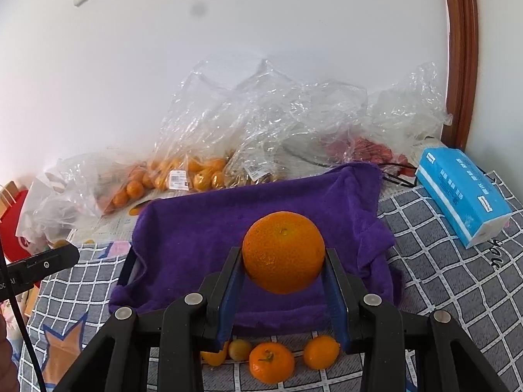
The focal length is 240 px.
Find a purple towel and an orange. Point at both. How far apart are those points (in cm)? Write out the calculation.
Purple towel: pixel (182, 238), depth ≈ 33.6 cm
Orange: pixel (283, 250), depth ≈ 10.1 cm
Offset in the image plane ≈ 15.9 cm
Depth offset = 33.6 − 10.1 = 23.5 cm
Straight-line distance = √(offset in the image plane² + depth offset²) = √(15.9² + 23.5²) = 28.4 cm
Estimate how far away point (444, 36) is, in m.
0.363
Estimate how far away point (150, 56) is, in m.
0.363
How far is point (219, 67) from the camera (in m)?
0.401
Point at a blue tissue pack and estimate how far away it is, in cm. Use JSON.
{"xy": [471, 203], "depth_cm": 22.9}
